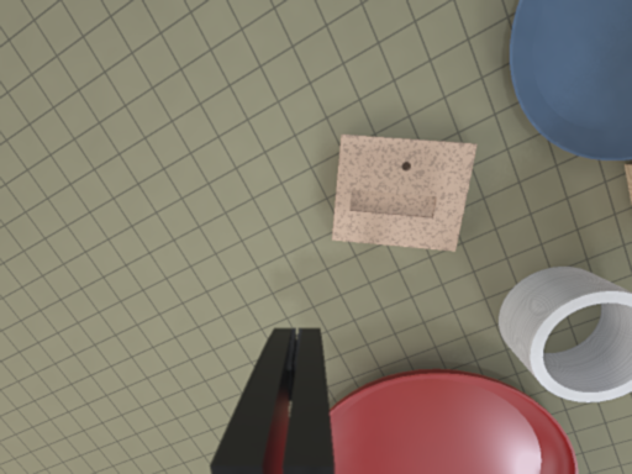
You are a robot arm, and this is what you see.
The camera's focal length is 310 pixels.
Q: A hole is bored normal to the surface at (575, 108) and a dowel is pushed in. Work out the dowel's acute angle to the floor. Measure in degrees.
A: 90
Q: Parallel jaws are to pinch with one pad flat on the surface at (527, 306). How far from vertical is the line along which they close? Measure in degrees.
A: 90
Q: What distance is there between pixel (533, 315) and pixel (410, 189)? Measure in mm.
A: 134
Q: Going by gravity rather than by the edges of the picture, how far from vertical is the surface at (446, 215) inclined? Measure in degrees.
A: 90
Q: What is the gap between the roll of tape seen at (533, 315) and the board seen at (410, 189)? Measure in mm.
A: 68
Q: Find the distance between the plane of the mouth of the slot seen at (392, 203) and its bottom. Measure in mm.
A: 4
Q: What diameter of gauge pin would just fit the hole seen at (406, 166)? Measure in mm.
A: 7
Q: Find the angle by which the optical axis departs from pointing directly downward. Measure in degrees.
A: 16
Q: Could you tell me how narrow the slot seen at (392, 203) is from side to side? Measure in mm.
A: 17
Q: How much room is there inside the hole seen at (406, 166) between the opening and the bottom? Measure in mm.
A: 8
